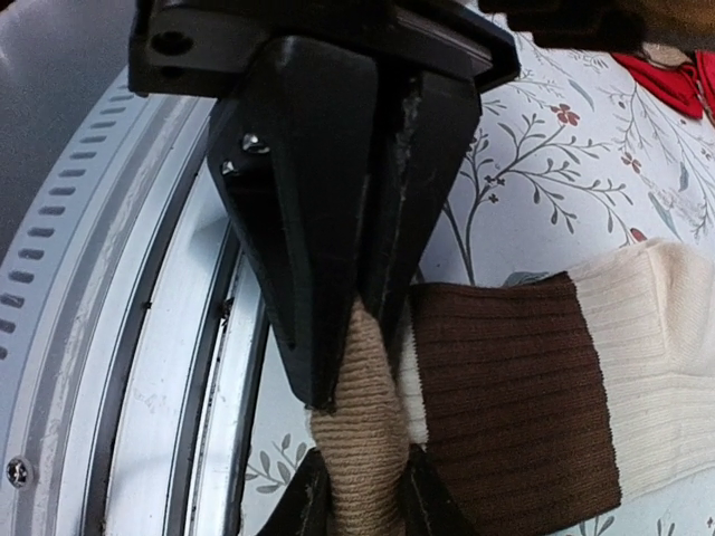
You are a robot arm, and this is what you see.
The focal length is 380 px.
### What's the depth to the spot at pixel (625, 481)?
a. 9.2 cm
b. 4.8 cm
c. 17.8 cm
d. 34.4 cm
a.

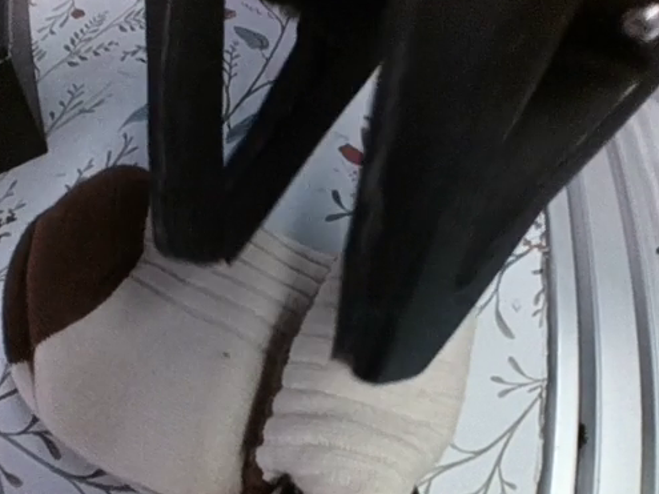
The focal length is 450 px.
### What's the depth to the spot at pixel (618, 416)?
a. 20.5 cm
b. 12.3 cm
b.

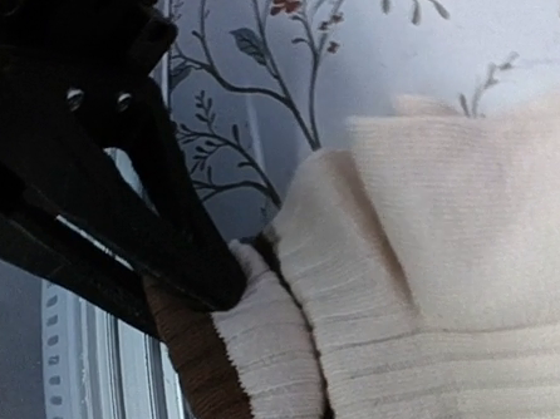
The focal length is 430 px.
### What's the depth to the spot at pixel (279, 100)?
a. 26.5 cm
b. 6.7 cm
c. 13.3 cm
c.

